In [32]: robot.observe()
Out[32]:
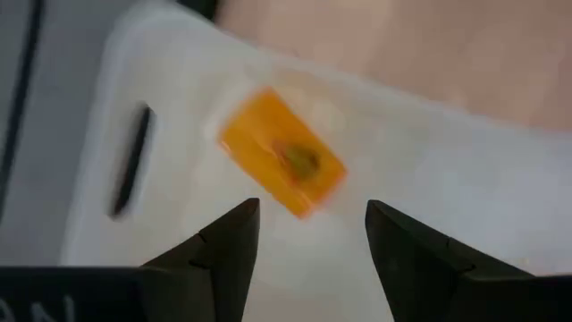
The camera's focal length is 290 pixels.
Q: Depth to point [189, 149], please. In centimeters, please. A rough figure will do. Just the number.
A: 17
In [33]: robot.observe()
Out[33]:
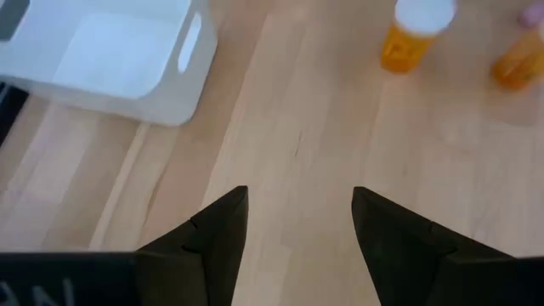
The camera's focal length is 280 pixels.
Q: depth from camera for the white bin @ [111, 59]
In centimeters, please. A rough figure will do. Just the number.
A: 31
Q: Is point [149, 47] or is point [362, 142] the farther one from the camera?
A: point [149, 47]
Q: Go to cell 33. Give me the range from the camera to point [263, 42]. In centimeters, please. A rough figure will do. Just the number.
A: 31
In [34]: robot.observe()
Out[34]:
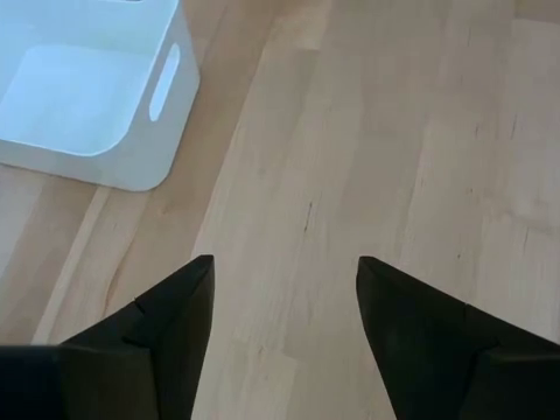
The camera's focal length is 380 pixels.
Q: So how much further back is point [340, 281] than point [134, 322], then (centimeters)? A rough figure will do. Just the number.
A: 19
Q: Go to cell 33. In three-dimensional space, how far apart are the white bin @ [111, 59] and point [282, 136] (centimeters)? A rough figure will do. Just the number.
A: 22
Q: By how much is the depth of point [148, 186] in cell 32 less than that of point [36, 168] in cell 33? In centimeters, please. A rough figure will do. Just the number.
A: 14
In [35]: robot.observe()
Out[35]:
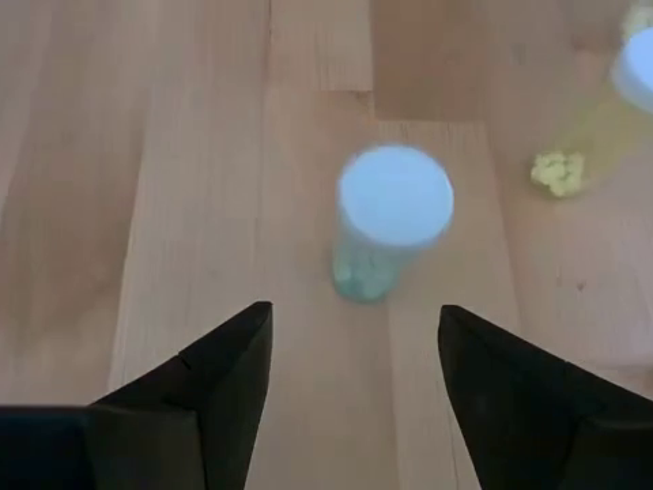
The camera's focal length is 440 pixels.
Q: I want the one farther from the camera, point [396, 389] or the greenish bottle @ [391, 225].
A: point [396, 389]
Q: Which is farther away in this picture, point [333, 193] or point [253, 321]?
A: point [333, 193]
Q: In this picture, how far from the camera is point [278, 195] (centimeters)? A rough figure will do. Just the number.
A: 17
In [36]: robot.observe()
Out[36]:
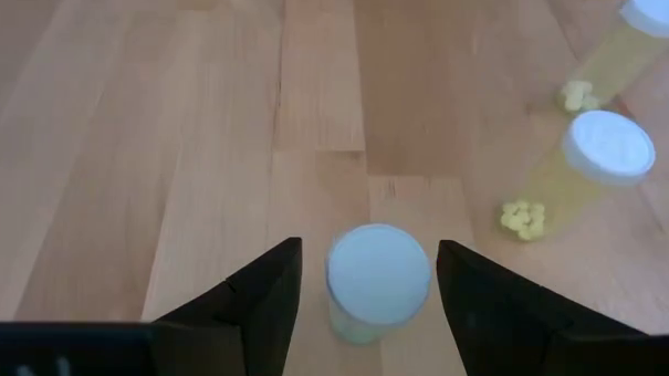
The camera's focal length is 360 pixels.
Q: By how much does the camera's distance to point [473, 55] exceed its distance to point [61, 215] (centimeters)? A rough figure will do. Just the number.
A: 6
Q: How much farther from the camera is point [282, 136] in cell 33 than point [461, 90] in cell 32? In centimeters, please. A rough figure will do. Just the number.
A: 12
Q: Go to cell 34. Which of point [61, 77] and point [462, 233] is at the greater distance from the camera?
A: point [61, 77]
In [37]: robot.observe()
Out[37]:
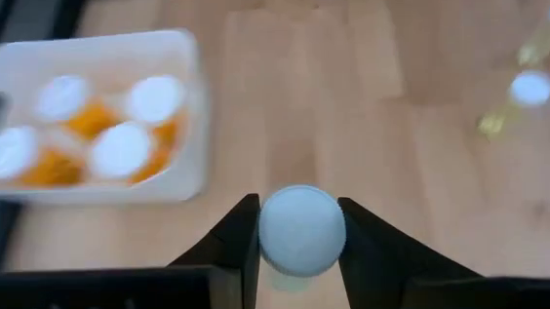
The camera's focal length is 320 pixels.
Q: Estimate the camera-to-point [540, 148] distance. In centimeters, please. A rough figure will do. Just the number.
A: 28
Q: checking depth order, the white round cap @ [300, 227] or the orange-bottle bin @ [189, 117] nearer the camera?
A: white round cap
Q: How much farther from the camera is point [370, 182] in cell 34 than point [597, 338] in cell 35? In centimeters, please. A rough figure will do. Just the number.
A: 12
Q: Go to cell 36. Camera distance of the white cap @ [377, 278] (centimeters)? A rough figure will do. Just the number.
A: 9
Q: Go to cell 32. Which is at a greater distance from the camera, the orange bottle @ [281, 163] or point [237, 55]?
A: point [237, 55]
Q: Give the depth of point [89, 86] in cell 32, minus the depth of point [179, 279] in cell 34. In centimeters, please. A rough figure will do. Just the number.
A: 12
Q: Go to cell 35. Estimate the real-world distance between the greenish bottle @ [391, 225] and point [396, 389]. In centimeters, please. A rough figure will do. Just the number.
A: 7
